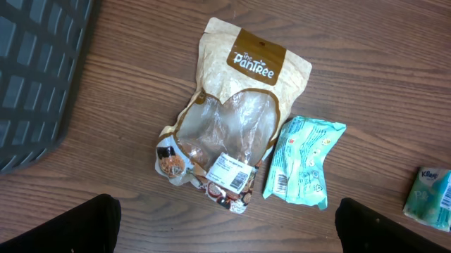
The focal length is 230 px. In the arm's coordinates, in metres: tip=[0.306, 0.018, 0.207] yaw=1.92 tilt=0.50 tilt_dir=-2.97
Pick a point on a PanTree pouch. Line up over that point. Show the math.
PanTree pouch: at (213, 147)
Spot straight below the gripper: (210, 160)
Offset right in the image ≈ 0.003 m
Offset up in the image ≈ 0.015 m
Image right, in the arm's axes = (cos(yaw), sin(yaw)) = (cos(1.92), sin(1.92)) = (-0.342, 0.940)
Image up, in the arm's axes = (-sin(yaw), cos(yaw)) = (-0.940, -0.342)
Move = offset right · image right + offset up · image up = 0.003 · (-0.342, 0.940) + 0.015 · (-0.940, -0.342) = (-0.015, -0.002) m
New position = tip + move = (0.306, 0.018) + (-0.015, -0.002) = (0.291, 0.016) m
Distance to move = √((-0.015)² + (-0.002)²) = 0.015 m
Lined up already (within 0.02 m)? 0.015 < 0.02, so yes
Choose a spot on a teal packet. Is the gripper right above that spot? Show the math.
Teal packet: at (311, 135)
Spot straight below the gripper: (210, 160)
Offset right in the image ≈ 0.125 m
Offset up in the image ≈ 0.030 m
Image right, in the arm's axes = (cos(yaw), sin(yaw)) = (cos(1.92), sin(1.92)) = (-0.342, 0.940)
Image up, in the arm's axes = (-sin(yaw), cos(yaw)) = (-0.940, -0.342)
Move = offset right · image right + offset up · image up = 0.125 · (-0.342, 0.940) + 0.030 · (-0.940, -0.342) = (-0.071, 0.107) m
New position = tip + move = (0.306, 0.018) + (-0.071, 0.107) = (0.235, 0.125) m
Distance to move = √((-0.071)² + 0.107²) = 0.128 m
Lined up (within 0.02 m)? 0.128 ≥ 0.02, so no
